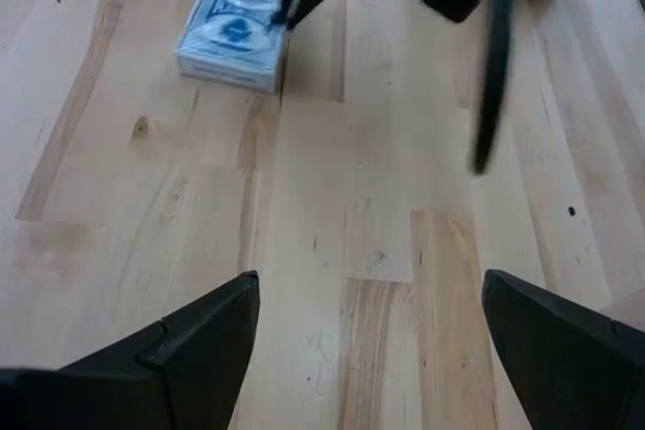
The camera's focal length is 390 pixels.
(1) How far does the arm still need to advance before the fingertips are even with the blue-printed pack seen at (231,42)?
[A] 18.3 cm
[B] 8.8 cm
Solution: [A]
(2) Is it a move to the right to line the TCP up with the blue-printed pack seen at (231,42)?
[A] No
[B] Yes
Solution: [A]
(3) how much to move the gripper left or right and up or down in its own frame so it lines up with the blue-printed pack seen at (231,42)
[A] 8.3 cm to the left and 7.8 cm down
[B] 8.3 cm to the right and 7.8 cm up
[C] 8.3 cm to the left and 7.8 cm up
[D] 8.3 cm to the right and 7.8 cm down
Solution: [C]
